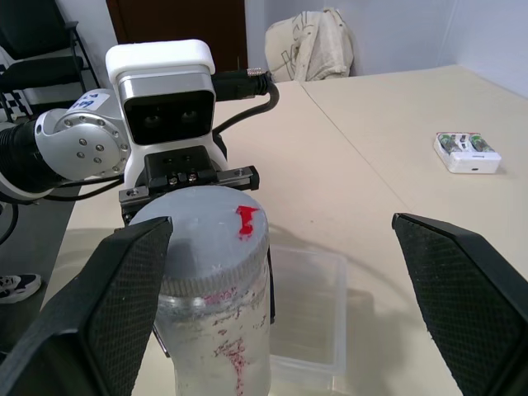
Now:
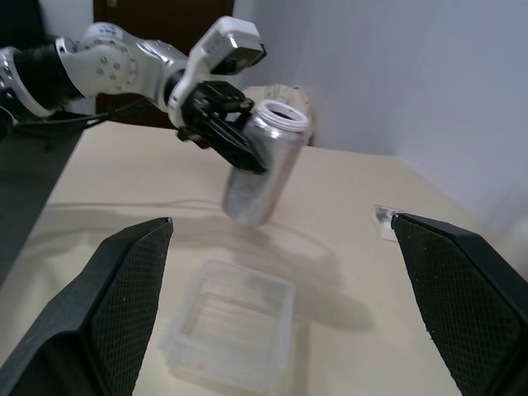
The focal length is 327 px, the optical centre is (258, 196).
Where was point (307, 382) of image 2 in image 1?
[377, 367]
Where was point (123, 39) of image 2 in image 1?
moved
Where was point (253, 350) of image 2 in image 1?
[310, 336]
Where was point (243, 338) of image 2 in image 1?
[297, 324]
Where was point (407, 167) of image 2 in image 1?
[474, 75]
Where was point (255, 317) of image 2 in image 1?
[308, 296]
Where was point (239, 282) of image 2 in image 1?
[285, 258]
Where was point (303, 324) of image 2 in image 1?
[365, 297]
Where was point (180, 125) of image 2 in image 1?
moved
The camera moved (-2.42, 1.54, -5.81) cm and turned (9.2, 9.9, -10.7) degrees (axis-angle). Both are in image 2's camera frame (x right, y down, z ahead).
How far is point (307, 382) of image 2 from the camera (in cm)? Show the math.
Same point in image 1: (377, 367)
Lens distortion: small
Without the rotation = (377, 367) rotated by (-9.2, -9.9, 10.7) degrees = (285, 447)
Disparity in y = 447 - 382 = 65 px
Pixels from centre = 447 - 196 = 251 px
Depth = (focal length * move down - pixels from centre * move ahead) / disparity = (327 * 1.54 - 251 * (-5.81)) / 65 = (503.58 - (-1458.31)) / 65 = 1961.89 / 65 = 30.2 cm
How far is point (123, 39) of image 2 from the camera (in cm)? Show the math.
Same point in image 1: it moved, so can't triangulate
Depth: about 31.4 cm
